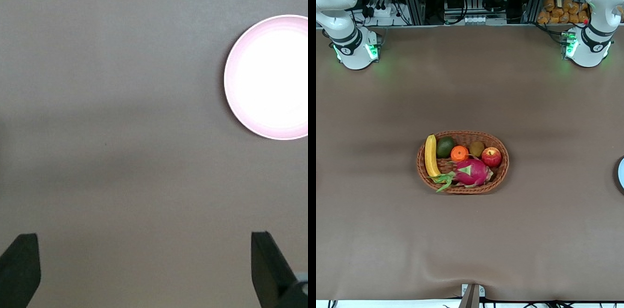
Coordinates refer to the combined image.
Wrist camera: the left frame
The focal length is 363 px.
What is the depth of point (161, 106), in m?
0.598
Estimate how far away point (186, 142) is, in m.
0.606
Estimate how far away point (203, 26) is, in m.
0.582
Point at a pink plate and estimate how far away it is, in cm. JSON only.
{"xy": [286, 77], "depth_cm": 58.7}
